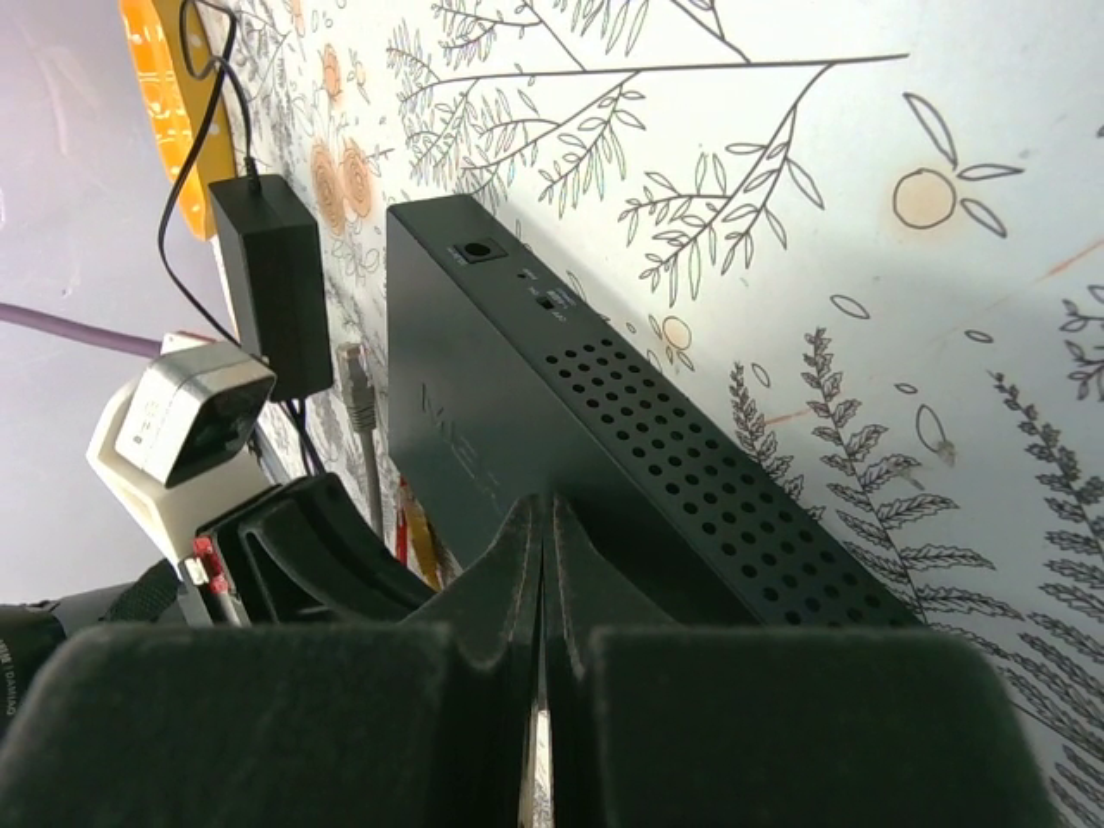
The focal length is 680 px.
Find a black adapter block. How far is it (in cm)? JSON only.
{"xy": [266, 228], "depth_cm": 31.2}
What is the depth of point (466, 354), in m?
0.165
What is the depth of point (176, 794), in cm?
2.9
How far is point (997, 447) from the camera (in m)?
0.093
